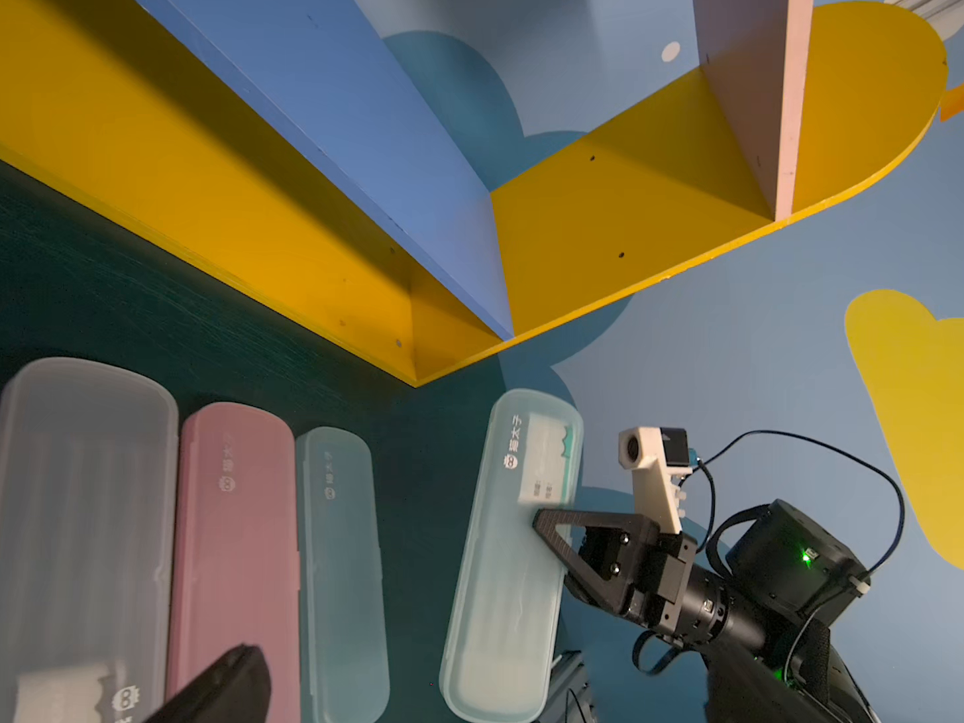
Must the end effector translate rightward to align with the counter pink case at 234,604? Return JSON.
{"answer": false}
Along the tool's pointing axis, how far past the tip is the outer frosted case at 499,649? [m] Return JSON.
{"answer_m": 0.133}
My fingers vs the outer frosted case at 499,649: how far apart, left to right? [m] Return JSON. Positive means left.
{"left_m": -0.007}
